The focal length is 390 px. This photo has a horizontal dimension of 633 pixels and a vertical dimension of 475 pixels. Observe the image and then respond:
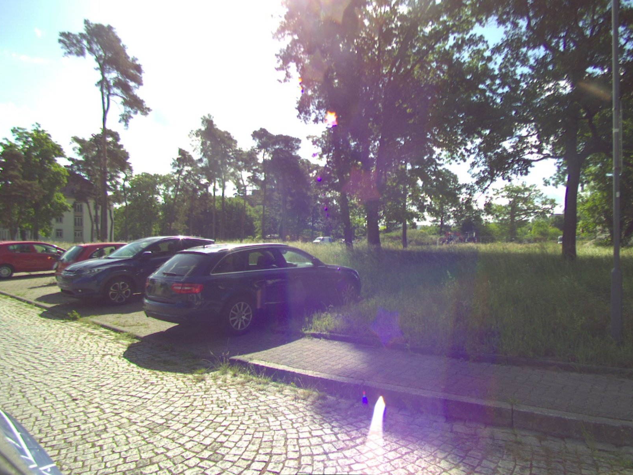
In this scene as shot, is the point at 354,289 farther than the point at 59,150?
No

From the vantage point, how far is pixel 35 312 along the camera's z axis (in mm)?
9033

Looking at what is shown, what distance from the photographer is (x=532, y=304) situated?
5764 millimetres

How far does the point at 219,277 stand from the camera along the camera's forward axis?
613cm

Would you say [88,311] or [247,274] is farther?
[88,311]

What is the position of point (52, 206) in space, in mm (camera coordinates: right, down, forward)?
(-41010, -4749, 62796)

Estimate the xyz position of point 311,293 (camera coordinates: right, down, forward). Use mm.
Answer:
(-86, 1015, 7441)

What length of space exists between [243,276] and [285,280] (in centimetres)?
82

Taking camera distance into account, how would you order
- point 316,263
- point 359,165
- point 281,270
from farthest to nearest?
point 359,165 > point 316,263 > point 281,270

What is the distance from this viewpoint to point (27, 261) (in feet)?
55.0

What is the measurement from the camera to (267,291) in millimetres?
6725

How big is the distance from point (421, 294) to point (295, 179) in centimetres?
5829

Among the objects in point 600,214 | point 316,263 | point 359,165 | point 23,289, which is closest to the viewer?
point 316,263

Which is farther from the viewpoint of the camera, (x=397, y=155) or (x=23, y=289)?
(x=397, y=155)

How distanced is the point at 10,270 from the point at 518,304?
61.4 feet

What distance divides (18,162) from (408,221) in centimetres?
4905

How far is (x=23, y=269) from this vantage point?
16.7 m

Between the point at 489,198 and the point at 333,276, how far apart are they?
14.5 metres

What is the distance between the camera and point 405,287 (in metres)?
8.37

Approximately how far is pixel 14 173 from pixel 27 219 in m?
23.7

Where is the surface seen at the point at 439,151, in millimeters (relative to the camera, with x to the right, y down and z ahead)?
(9933, -6743, 31524)

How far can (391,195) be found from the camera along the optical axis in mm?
30485

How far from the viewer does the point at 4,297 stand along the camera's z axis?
11.1 meters
